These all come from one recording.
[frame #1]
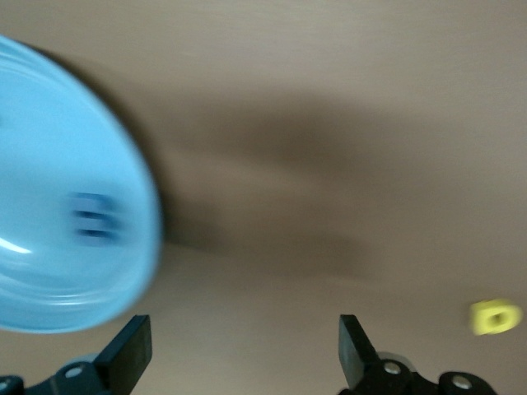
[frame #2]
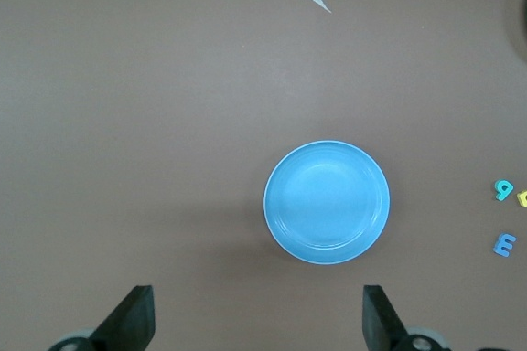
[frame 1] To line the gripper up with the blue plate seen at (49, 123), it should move five inches left and four inches up.
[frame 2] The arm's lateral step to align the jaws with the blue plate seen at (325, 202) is three inches right.
